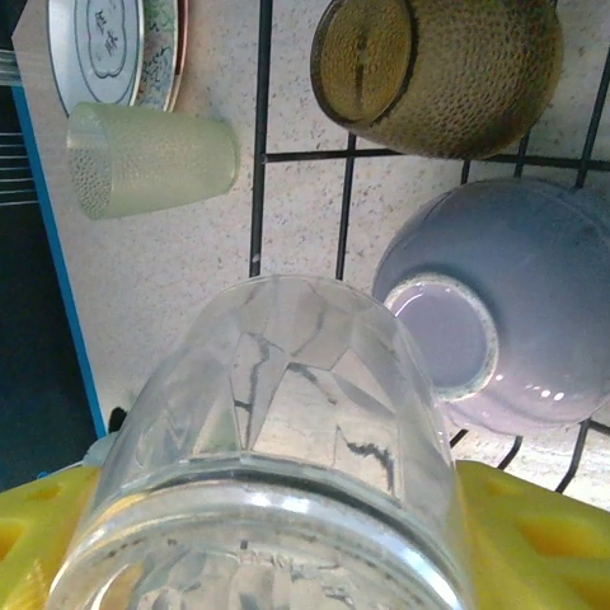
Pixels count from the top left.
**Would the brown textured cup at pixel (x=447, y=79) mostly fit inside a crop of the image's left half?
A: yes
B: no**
B

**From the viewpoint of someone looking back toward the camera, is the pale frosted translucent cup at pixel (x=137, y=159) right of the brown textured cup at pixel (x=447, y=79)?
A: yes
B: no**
A

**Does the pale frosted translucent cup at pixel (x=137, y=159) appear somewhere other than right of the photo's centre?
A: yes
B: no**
A

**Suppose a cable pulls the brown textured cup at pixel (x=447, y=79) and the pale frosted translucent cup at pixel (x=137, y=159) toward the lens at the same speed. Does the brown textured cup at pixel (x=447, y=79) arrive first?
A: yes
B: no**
A

